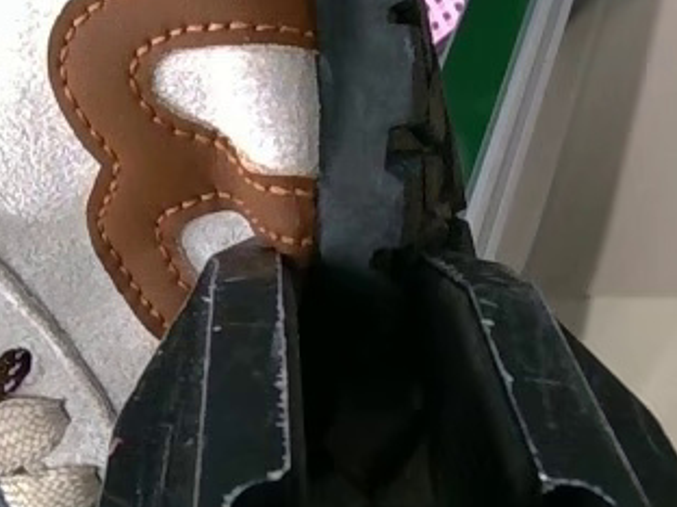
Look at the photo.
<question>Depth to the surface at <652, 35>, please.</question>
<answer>47.3 cm.</answer>
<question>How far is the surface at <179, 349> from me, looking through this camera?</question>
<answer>7.7 cm.</answer>
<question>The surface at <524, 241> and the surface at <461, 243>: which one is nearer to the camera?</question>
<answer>The surface at <461, 243>.</answer>
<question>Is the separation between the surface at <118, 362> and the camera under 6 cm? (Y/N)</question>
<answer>N.</answer>
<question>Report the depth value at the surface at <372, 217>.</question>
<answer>10.1 cm.</answer>
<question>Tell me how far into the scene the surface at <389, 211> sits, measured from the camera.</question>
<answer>10.1 cm.</answer>
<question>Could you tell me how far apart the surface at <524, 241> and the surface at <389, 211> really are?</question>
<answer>30.8 cm.</answer>
